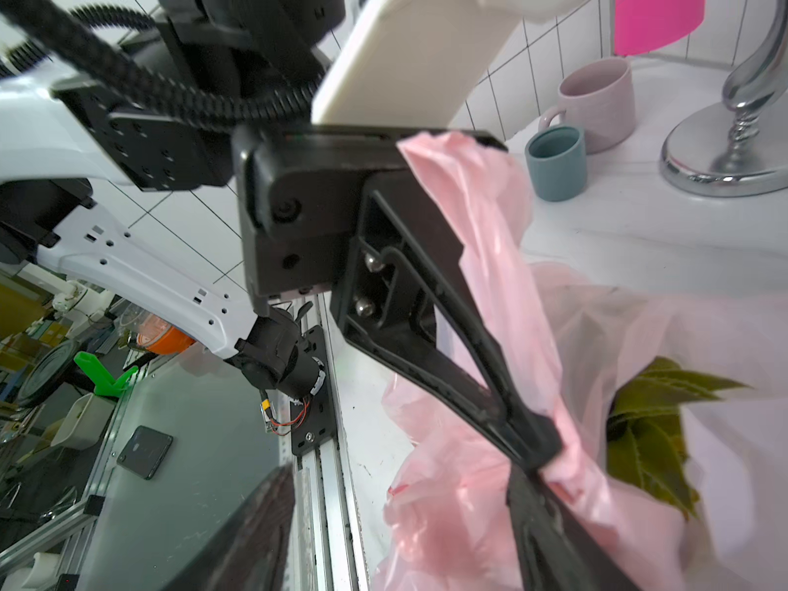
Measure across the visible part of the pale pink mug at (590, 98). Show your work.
Actual span ≈ 11.7 cm
Edges: (560, 84), (634, 119)
Span in the image = √((634 − 560)² + (119 − 84)²) = 82 px
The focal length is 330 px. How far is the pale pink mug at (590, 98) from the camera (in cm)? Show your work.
Distance = focal length × actual span ÷ span in the image = 330 × 11.7 ÷ 82 = 47.1 cm
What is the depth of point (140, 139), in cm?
18.1
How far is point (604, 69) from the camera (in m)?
0.478
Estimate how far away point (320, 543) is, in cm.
37.0
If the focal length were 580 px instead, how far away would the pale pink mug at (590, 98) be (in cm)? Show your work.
Distance = focal length × actual span ÷ span in the image = 580 × 11.7 ÷ 82 = 82.8 cm
